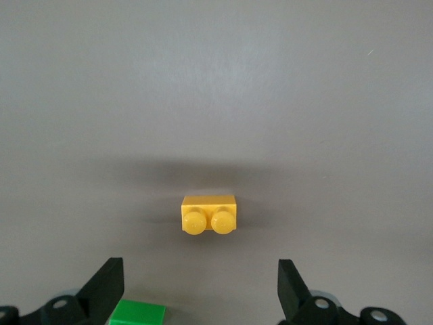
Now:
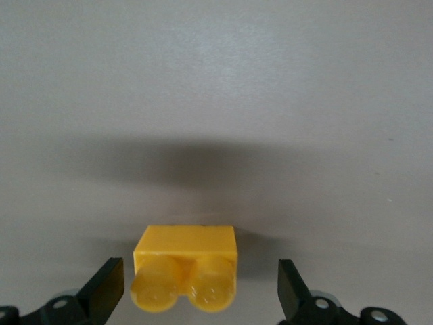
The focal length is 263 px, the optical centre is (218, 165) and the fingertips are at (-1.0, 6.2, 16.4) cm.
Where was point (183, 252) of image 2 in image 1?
[206, 205]
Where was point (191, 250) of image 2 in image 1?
[210, 204]
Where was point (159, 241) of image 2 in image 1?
[193, 201]
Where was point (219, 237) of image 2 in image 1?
[226, 199]
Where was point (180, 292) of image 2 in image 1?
[206, 226]
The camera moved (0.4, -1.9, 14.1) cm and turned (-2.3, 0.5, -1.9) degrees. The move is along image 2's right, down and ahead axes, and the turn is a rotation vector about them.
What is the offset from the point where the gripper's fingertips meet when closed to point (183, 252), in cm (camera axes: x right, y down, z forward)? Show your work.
Same point in image 1: (206, 205)
Lens distortion: small
Without the rotation = (206, 205) rotated by (2.3, -0.5, 1.9) degrees = (203, 194)
Disparity in y = 194 - 252 = -58 px
Pixels from centre = 194 - 165 = 29 px
Depth = (focal length * move down - pixels from centre * move ahead) / disparity = (263 * (-1.9) - 29 * 14.1) / (-58) = (-499.7 - 408.9) / (-58) = -908.6 / (-58) = 15.7 cm
Right of the camera = (x - centre x) * depth / focal length = (183 - 218) * 15.7 / 263 = -2.1 cm
Down from the camera = (y - centre y) * depth / focal length = (252 - 165) * 15.7 / 263 = 5.2 cm
Offset = (right, down, depth) - fingertips = (-2.1, 5.2, 15.7) - (-1.0, 6.2, 16.4) = (-1.1, -1.0, -0.7) cm
If I closed now, would that point be between the fingertips? maybe
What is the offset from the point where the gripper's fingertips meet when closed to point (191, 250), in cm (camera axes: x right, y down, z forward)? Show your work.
Same point in image 1: (210, 204)
Lens distortion: small
Without the rotation = (210, 204) rotated by (2.3, -0.5, 1.9) degrees = (207, 193)
Disparity in y = 193 - 250 = -57 px
Pixels from centre = 193 - 165 = 28 px
Depth = (focal length * move down - pixels from centre * move ahead) / disparity = (263 * (-1.9) - 28 * 14.1) / (-57) = (-499.7 - 394.8) / (-57) = -894.5 / (-57) = 15.7 cm
Right of the camera = (x - centre x) * depth / focal length = (191 - 218) * 15.7 / 263 = -1.6 cm
Down from the camera = (y - centre y) * depth / focal length = (250 - 165) * 15.7 / 263 = 5.1 cm
Offset = (right, down, depth) - fingertips = (-1.6, 5.1, 15.7) - (-1.0, 6.2, 16.4) = (-0.6, -1.1, -0.7) cm
If I closed now, would that point be between the fingertips? maybe
